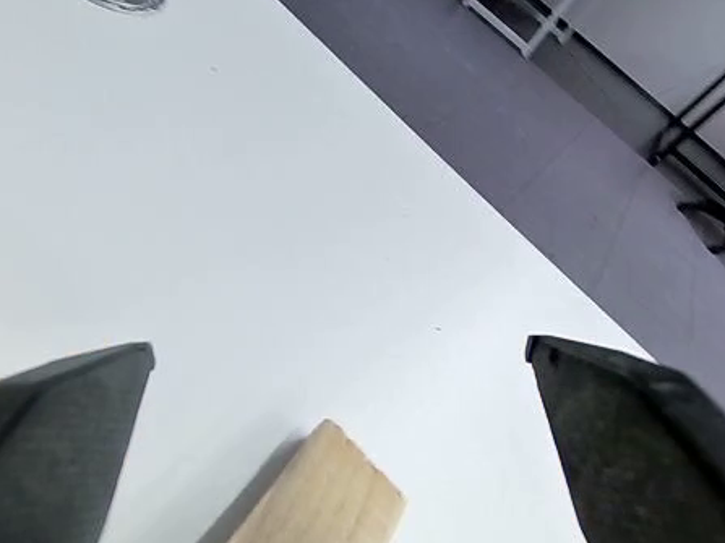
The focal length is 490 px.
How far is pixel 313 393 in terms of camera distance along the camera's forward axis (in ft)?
0.692

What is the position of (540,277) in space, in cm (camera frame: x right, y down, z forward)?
(12.7, 0.5, 35.2)

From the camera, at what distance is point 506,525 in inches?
8.52

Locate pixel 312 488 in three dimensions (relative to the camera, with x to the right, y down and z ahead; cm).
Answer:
(-1.6, 7.1, 15.8)

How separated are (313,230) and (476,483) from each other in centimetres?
15.2

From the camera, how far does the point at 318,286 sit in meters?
0.251

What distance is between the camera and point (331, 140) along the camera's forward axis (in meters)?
0.330

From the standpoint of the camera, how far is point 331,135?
1.095 feet

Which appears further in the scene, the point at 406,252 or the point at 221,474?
the point at 406,252

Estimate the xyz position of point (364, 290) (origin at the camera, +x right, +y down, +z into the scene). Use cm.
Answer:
(0.1, 1.1, 26.4)

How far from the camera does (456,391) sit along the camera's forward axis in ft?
0.827

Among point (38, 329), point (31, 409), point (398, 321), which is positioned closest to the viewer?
point (31, 409)

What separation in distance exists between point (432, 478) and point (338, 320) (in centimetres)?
8.5

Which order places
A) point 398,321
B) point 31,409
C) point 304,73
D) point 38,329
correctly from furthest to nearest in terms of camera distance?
point 304,73, point 398,321, point 38,329, point 31,409

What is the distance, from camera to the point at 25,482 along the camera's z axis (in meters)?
0.060

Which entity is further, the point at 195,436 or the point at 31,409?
the point at 195,436

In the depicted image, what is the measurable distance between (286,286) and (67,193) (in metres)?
0.101

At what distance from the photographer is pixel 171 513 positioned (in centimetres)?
15.6

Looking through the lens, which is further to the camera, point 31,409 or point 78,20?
point 78,20

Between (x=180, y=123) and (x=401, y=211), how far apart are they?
140mm

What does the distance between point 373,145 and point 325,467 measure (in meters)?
0.243

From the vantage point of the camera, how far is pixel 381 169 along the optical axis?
1.110ft

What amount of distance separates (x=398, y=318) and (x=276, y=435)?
9.9 centimetres
